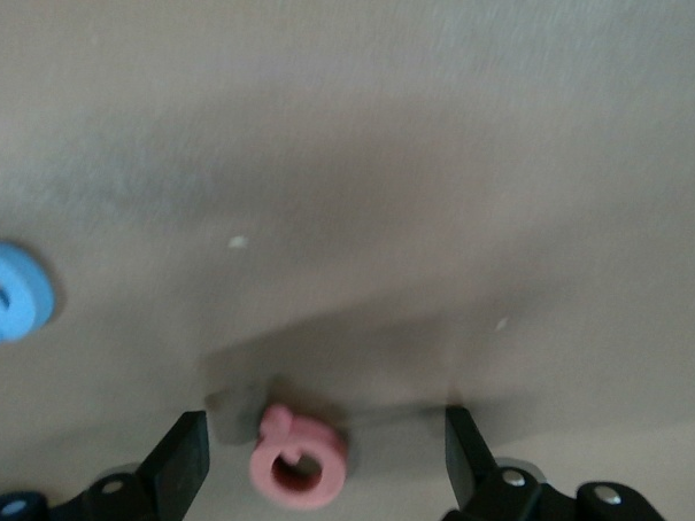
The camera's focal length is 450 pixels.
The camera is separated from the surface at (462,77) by 11 cm.
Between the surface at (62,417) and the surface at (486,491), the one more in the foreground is the surface at (486,491).
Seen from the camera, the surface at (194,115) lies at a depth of 12 cm.
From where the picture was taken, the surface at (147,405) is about 15 cm away.
